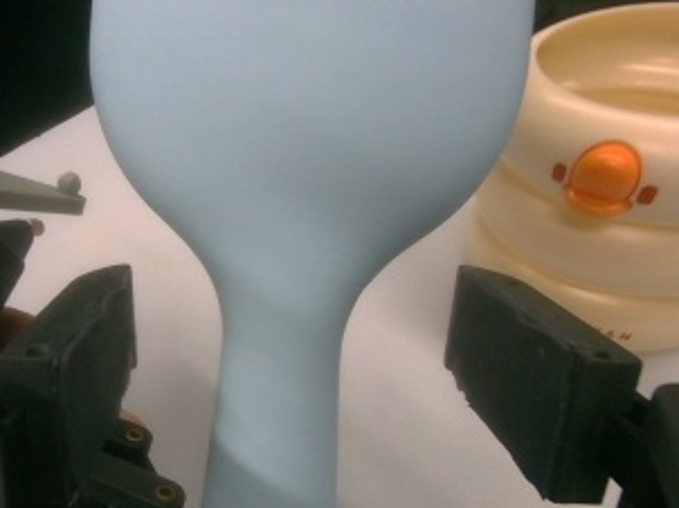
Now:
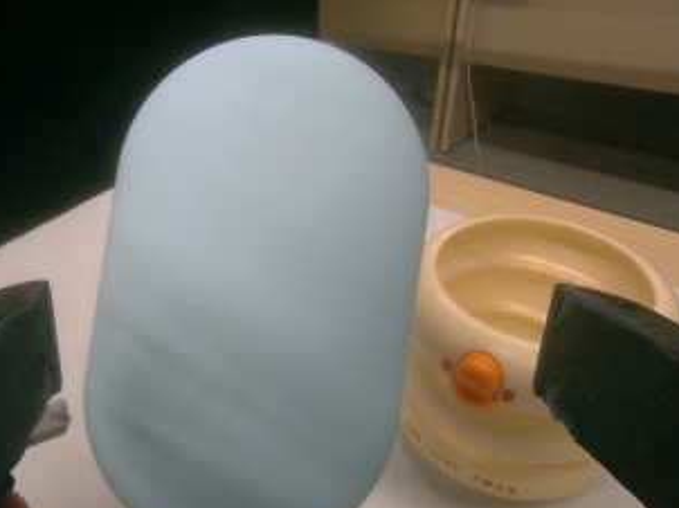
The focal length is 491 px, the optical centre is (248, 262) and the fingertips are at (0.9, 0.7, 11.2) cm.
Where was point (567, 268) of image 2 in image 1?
out of view
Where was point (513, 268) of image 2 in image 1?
[630, 86]
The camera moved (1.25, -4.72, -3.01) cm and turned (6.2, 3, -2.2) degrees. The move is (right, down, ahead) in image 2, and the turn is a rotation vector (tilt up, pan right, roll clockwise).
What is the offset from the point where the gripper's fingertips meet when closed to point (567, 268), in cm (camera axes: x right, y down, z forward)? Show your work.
Same point in image 1: out of view, so can't triangulate
Depth by eye ~ 22.9 cm
Right of the camera = (x - centre x) * depth / focal length = (567 - 248) * 22.9 / 491 = 14.9 cm
Down from the camera = (y - centre y) * depth / focal length = (268 - 262) * 22.9 / 491 = 0.3 cm
From the fingertips = (right, down, depth) - fingertips = (14.9, 0.3, 22.9) - (0.9, 0.7, 11.2) = (14.0, -0.4, 11.7) cm
Between the fingers? no
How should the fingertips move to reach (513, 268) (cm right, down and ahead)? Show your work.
Same point in image 1: (630, 86)
Lens distortion: small
Without the rotation = (630, 86) rotated by (-6.2, -3, 2.2) degrees = (585, 162)
Shift in y = 162 - 268 = -106 px
Pixels from centre = 162 - 262 = -100 px
Depth = (focal length * move down - pixels from centre * move ahead) / shift = (491 * (-4.72) - (-100) * (-3.01)) / (-106) = (-2317.52 - 301) / (-106) = -2618.52 / (-106) = 24.7 cm
Right of the camera = (x - centre x) * depth / focal length = (513 - 248) * 24.7 / 491 = 13.3 cm
Down from the camera = (y - centre y) * depth / focal length = (268 - 262) * 24.7 / 491 = 0.3 cm
From the fingertips = (right, down, depth) - fingertips = (13.3, 0.3, 24.7) - (0.9, 0.7, 11.2) = (12.4, -0.4, 13.5) cm
Between the fingers? no
